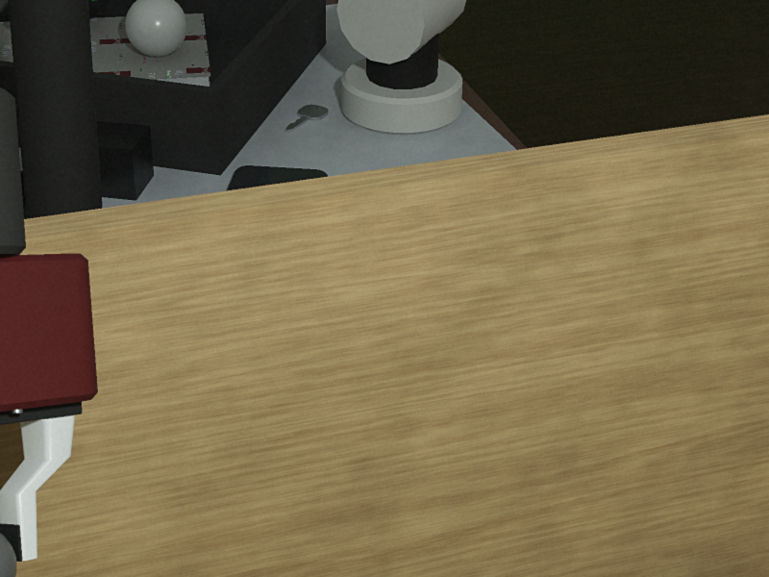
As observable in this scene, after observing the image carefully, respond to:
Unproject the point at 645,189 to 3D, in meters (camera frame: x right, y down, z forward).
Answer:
(0.142, -0.054, 0.785)

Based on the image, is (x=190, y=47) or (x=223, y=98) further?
(x=190, y=47)

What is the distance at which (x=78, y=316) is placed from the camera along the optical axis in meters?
0.60

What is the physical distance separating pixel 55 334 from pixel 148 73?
74.9cm

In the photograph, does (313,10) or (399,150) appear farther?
(313,10)

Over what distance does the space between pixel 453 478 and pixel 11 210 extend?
1.193ft

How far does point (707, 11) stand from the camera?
12.037 ft

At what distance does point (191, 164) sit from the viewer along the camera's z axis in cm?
120.5

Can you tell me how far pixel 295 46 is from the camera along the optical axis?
1352mm

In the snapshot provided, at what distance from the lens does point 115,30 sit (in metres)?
1.40

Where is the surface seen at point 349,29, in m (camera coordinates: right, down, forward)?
(-0.030, -0.224, 1.246)

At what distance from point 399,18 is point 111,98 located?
0.25m

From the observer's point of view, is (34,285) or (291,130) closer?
(34,285)

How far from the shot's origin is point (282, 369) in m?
0.77

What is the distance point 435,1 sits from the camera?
1226mm

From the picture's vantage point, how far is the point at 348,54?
1.43 metres

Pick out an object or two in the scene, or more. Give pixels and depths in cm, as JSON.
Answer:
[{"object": "key", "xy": [308, 114], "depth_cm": 129.8}]

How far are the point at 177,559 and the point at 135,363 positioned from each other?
138 millimetres
